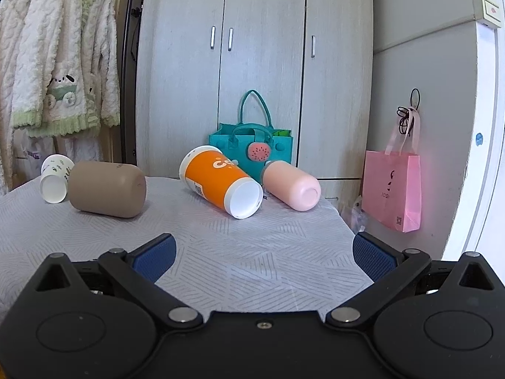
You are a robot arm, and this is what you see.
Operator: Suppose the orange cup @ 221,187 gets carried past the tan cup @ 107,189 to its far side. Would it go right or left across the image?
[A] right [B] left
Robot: [B] left
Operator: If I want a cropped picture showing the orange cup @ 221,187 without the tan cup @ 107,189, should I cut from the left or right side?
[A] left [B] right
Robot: [A] left
